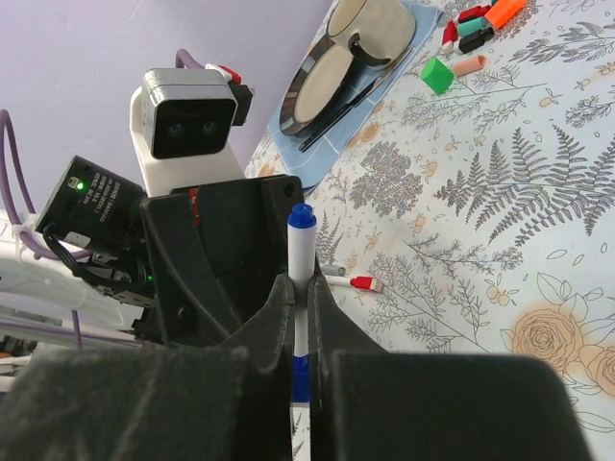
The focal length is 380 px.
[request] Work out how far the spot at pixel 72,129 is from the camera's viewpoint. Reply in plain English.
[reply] The scene depth at the spot at pixel 72,129 is 74.3cm.
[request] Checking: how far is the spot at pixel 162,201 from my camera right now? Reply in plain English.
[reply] From where the picture was taken, the spot at pixel 162,201 is about 18.1cm away.
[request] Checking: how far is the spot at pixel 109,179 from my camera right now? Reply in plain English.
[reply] The spot at pixel 109,179 has a depth from the camera of 24.8cm.
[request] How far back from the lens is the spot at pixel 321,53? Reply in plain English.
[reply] The spot at pixel 321,53 has a depth from the camera of 69.8cm.
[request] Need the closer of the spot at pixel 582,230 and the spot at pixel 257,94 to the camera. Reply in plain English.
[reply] Between the spot at pixel 582,230 and the spot at pixel 257,94, the one more in the foreground is the spot at pixel 582,230.
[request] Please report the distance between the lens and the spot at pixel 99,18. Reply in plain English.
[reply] The image puts the spot at pixel 99,18 at a depth of 70.2cm.
